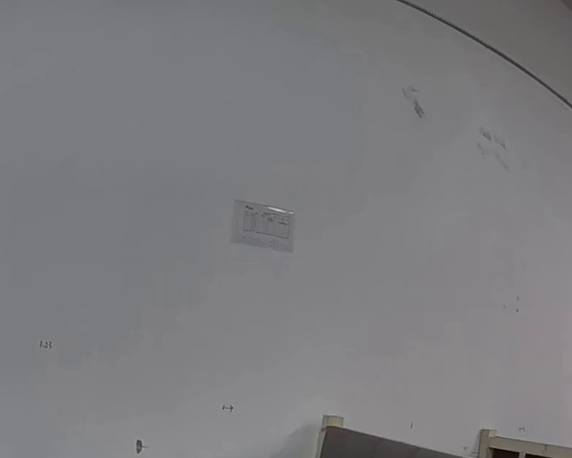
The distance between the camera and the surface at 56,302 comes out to 1.1 m.
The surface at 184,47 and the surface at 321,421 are 1.5 m apart.
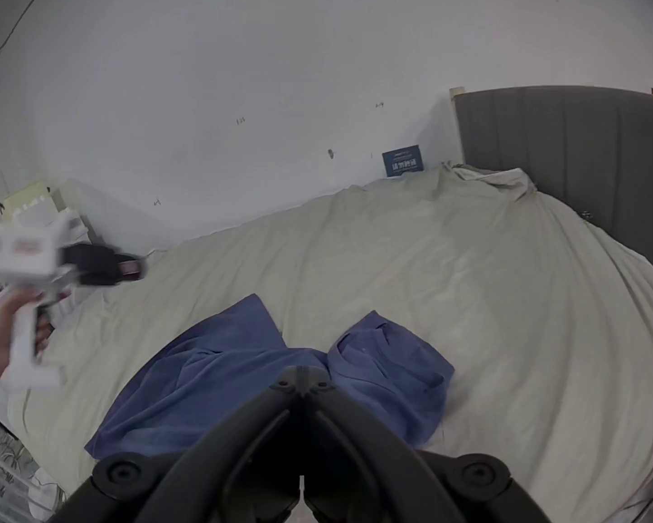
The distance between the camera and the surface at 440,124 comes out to 1.0 m.
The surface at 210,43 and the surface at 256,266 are 1.1 m apart.
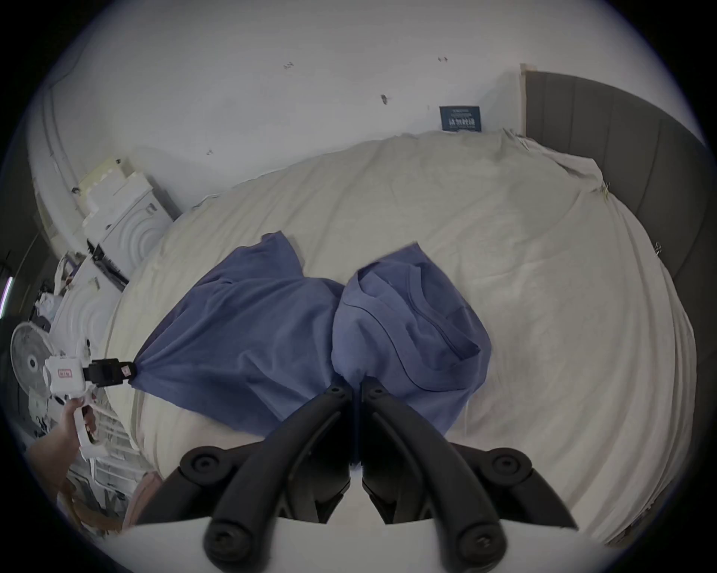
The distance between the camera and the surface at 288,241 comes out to 0.4 m.
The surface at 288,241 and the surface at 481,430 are 0.4 m apart.
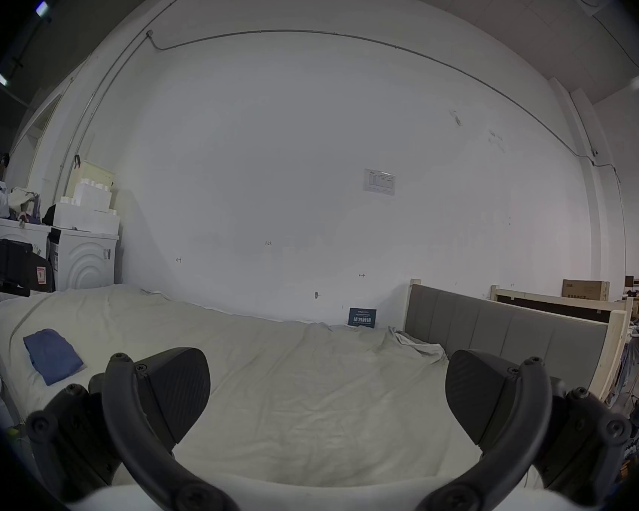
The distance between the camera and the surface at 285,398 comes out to 0.5 m.
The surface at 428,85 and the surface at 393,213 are 1.4 m apart.
